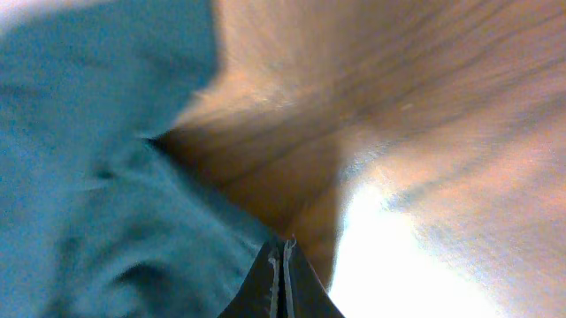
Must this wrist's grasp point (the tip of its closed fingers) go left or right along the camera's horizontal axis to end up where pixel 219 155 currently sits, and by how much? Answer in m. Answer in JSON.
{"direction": "left", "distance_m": 0.035}

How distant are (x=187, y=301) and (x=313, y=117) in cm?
14.9

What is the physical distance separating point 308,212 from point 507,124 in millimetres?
98

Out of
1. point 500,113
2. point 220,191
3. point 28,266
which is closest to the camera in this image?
point 500,113

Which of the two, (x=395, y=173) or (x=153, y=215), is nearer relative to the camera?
(x=395, y=173)

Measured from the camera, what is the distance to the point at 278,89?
0.148 metres

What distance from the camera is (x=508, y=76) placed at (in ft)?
0.377

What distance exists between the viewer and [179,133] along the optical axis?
0.567ft

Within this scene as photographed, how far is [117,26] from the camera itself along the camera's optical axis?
17.1cm

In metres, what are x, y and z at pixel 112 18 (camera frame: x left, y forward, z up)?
(0.101, 0.171, 0.084)

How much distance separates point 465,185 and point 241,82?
11.9 cm

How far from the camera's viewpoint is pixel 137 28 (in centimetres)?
16.7

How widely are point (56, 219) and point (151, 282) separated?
0.092 metres

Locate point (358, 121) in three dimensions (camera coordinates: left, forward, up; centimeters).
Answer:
(-3.8, 13.8, 1.7)

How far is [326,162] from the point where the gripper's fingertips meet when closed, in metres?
0.066

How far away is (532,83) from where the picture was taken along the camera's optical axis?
0.113 meters

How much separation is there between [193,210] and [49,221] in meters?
0.132

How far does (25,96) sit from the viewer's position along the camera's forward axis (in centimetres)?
20.4

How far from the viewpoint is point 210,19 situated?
0.152 m

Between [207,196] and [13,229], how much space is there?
0.613 feet

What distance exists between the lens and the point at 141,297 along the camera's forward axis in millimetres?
199

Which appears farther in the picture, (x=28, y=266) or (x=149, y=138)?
(x=28, y=266)

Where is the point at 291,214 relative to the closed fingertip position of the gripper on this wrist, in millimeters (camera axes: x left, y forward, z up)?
(-6, 64, 4)

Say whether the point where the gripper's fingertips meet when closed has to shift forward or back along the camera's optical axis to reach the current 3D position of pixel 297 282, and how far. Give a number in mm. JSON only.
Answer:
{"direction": "back", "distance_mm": 29}

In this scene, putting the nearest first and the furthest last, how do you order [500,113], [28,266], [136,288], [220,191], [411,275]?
1. [500,113]
2. [411,275]
3. [220,191]
4. [136,288]
5. [28,266]

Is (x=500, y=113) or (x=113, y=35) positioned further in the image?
(x=113, y=35)

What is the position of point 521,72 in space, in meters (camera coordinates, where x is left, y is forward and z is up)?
(-0.096, 0.113, 0.034)
